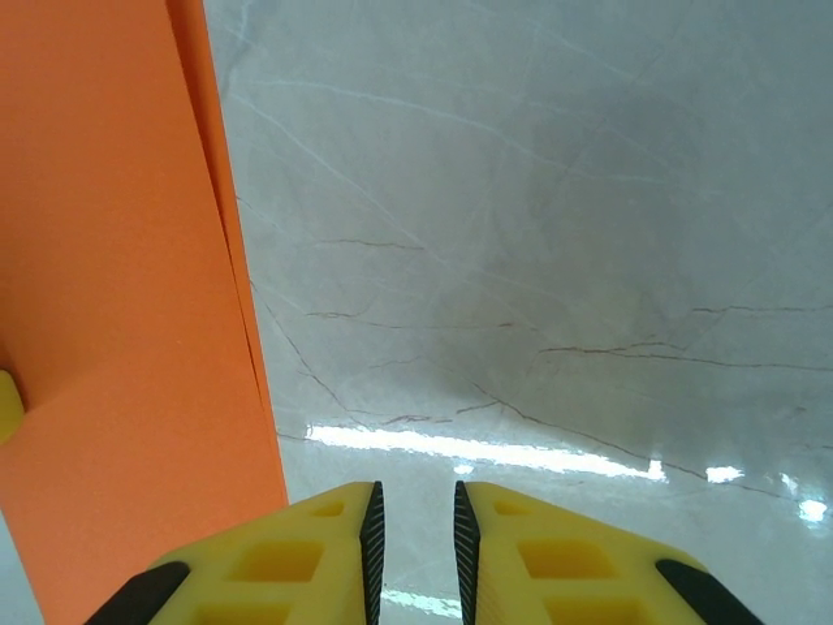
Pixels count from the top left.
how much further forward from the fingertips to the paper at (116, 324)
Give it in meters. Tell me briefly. 0.053 meters in the pointing direction.
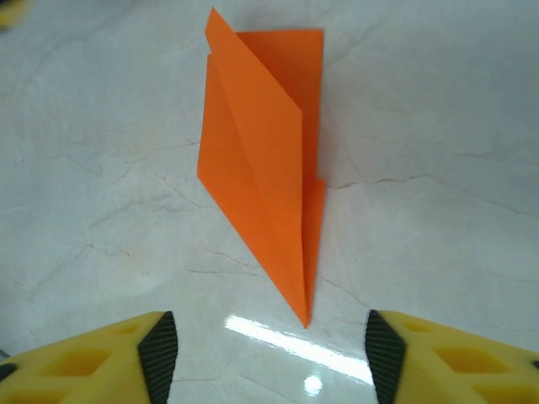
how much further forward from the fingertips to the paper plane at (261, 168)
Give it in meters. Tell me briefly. 0.123 meters in the pointing direction.
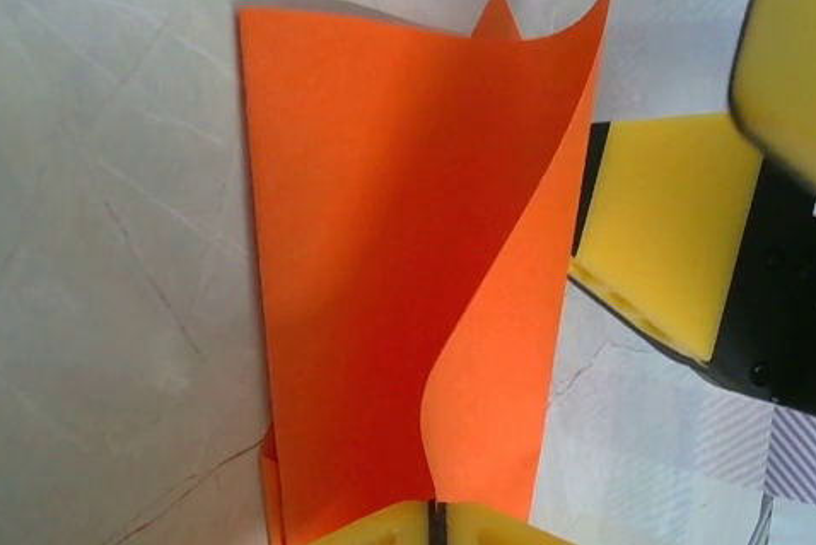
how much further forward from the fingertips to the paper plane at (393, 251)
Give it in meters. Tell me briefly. 0.026 meters in the pointing direction.
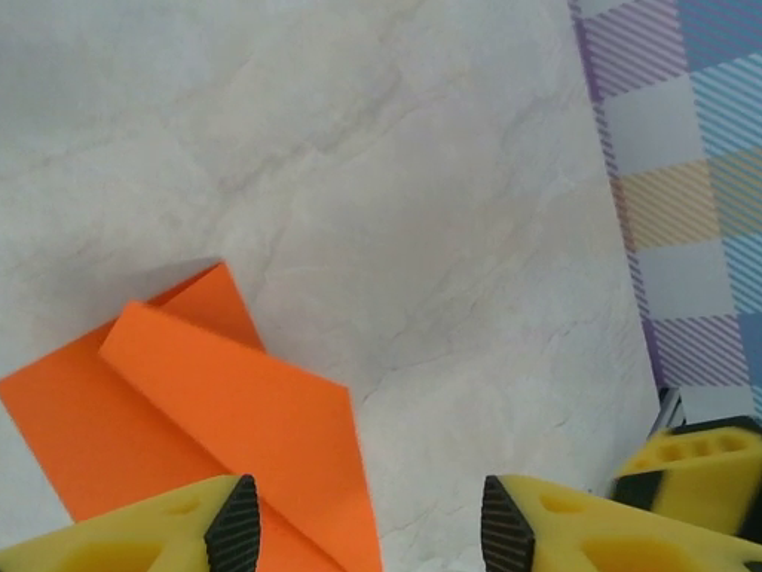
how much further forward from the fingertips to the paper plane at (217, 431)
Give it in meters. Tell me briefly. 0.096 meters in the pointing direction.
